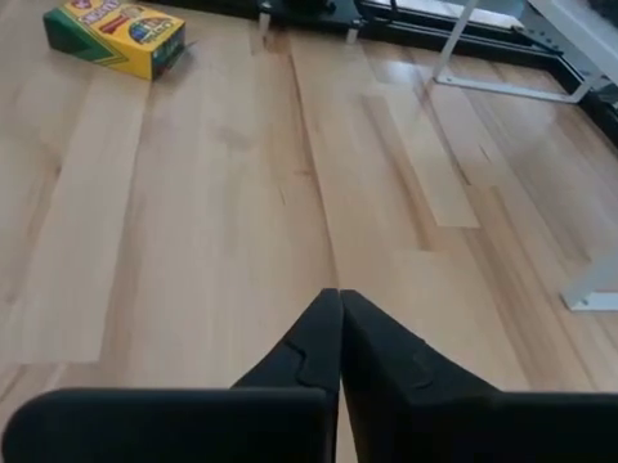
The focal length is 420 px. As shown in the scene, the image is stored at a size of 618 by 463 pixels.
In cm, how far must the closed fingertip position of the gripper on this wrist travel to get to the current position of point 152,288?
16.9

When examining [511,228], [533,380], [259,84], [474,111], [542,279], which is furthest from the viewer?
[474,111]

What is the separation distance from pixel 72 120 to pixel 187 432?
1.132 ft

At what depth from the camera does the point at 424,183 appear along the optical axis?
1.203ft

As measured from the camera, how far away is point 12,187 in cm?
26.5

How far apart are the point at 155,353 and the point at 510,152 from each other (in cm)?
38.9

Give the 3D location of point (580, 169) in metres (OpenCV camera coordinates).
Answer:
(0.290, -0.067, 0.446)

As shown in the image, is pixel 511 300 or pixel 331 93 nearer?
pixel 511 300

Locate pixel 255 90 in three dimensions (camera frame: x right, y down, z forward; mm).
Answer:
(-51, -134, 398)

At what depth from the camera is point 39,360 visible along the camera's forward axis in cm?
20.4

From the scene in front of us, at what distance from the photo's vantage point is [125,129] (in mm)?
323

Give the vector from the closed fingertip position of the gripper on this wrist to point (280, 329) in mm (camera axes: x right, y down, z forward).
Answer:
(-27, 39, 136)

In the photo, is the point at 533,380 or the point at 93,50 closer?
the point at 533,380

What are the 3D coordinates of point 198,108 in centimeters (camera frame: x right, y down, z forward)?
(-9.6, -10.7, 36.1)

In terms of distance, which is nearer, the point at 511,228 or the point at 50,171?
the point at 50,171

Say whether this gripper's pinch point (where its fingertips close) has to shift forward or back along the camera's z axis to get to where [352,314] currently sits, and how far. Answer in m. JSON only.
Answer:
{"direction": "back", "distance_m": 0.022}

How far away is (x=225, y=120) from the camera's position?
35.9cm

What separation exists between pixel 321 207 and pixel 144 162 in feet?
0.44

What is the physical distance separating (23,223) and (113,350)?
0.342 feet

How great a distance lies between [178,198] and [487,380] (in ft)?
0.77

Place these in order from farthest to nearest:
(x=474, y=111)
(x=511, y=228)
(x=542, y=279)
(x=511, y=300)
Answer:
(x=474, y=111)
(x=511, y=228)
(x=542, y=279)
(x=511, y=300)

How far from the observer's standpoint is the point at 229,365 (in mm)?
225

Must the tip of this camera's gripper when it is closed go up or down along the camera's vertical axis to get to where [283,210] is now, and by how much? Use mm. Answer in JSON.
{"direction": "up", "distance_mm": 35}

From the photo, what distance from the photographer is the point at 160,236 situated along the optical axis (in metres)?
0.27

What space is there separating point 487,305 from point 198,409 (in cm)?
29.6

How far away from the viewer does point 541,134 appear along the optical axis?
18.76 inches

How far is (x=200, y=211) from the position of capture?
288 millimetres
